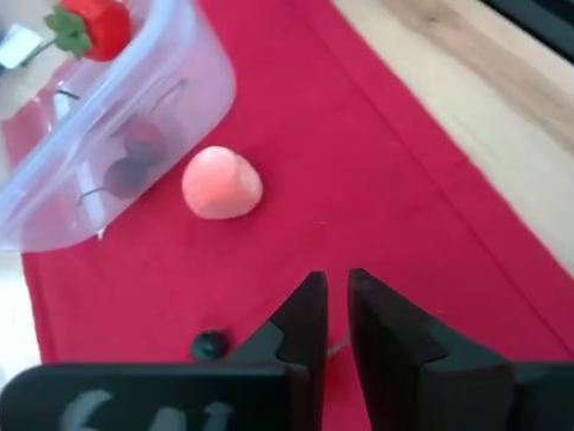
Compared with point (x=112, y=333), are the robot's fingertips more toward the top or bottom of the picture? The robot's fingertips are closer to the top edge than point (x=112, y=333).
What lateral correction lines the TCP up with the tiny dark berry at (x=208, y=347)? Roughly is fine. 5 cm to the left or so.
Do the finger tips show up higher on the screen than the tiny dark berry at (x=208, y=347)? Yes.
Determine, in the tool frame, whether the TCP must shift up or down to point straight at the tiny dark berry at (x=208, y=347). Shift down.
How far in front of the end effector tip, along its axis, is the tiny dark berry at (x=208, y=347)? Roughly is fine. 4 cm from the fingertips.
